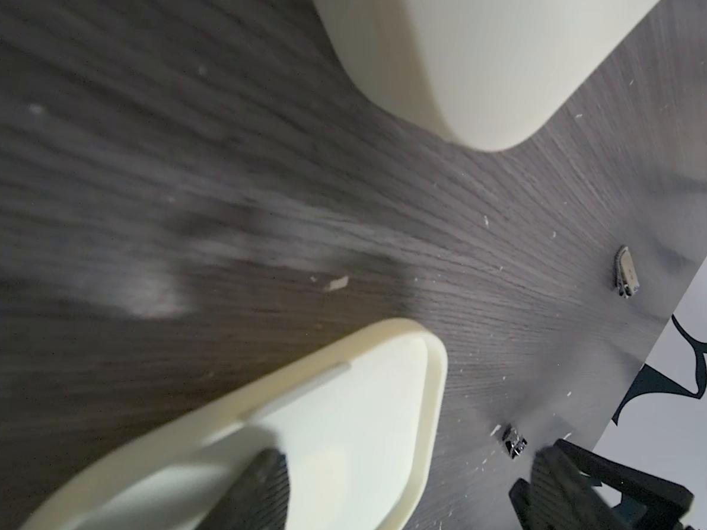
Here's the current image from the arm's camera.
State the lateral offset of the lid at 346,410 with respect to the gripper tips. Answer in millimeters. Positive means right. -16
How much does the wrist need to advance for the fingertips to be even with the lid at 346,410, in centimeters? 1.9
